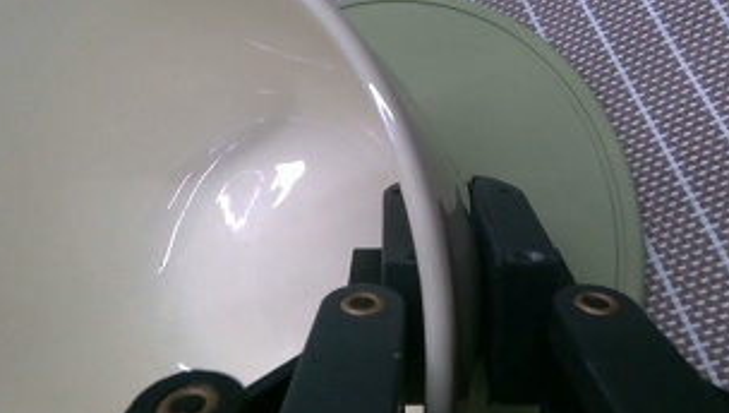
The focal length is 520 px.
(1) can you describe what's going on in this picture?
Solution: a dark gripper has its fingers on either side of the rim of a shiny cream bowl. there's a flat, round green thing beside and below the bowl. a woven surface with pale stripes shows on the right.
(2) Estimate how far from the lens the cream bowl at (140, 200) is. In inches, please. Digits only.
Solution: 7.5
(3) How far is the green saucer at (523, 106) from me, looking through this camera, in inches? Digits only.
Solution: 5.1
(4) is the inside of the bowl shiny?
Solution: yes, it's glossy and has bright reflections in it.
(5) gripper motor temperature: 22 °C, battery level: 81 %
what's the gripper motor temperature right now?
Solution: the gripper motor is at 22 °c.
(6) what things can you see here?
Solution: a cream bowl, a round green disc, a striped woven surface and black gripper fingers
